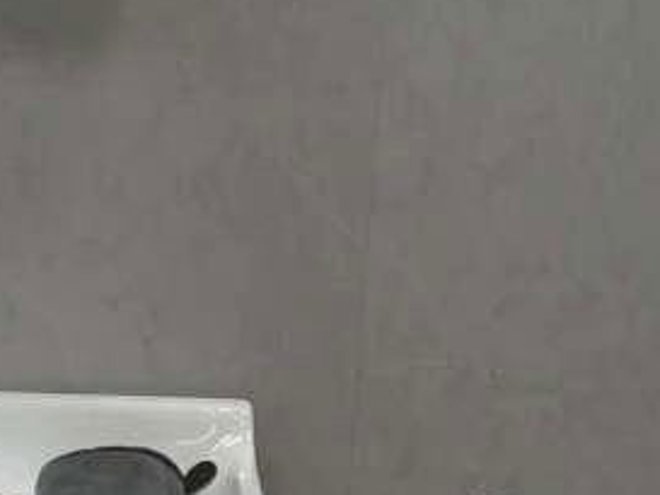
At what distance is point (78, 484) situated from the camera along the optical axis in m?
0.548

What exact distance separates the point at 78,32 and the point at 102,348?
22.8 cm

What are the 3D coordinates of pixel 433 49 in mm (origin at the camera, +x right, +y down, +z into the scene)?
(72, -142, 703)

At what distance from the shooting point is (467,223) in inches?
28.49

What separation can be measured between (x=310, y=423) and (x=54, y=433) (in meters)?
0.195

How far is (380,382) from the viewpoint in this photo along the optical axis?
2.382ft

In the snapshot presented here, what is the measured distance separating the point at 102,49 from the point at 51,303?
0.186 m

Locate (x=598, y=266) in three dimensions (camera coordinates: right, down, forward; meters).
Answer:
(0.201, 0.016, 0.747)

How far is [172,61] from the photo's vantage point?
26.24 inches

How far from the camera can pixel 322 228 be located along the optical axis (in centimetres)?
70.3

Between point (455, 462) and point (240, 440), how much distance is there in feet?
0.613

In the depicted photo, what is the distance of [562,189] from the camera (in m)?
0.734

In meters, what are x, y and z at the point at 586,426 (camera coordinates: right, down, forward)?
(0.198, 0.141, 0.761)

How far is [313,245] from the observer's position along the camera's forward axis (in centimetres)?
70.3

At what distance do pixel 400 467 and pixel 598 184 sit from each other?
261mm

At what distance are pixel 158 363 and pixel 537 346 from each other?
29.0cm

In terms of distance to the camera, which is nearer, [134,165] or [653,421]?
[134,165]

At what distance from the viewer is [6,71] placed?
64.4 centimetres

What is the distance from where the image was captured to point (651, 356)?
764mm
